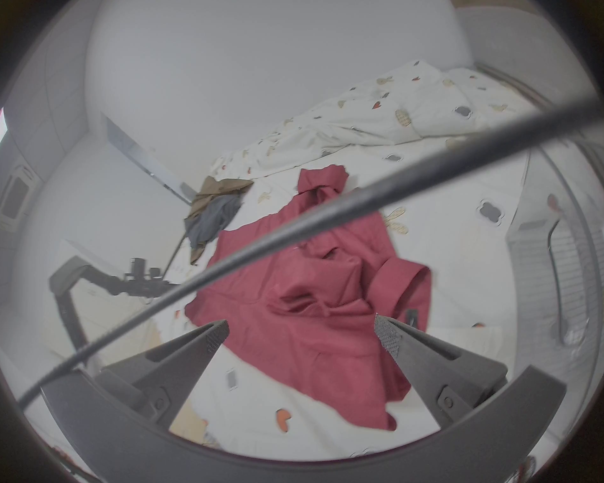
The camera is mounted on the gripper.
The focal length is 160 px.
(1) What is the distance between the camera and the point at (272, 362)? A rough figure will do.
Solution: 0.22 metres.
(2) depth of the point at (249, 326)
A rough figure will do.
Solution: 0.29 metres.
(3) Depth estimate for the point at (245, 113), please. A rough figure will do.
Solution: 0.91 metres.
(4) Compute the depth of the point at (227, 177) in camera coordinates. A rough figure will do.
Solution: 1.06 metres.
(5) For the log: distance between the point at (245, 113) and the point at (286, 149)? A rough figure will do.
Solution: 0.67 metres.
(6) What is the depth value of the point at (263, 203)? A rough figure will do.
Solution: 0.58 metres.
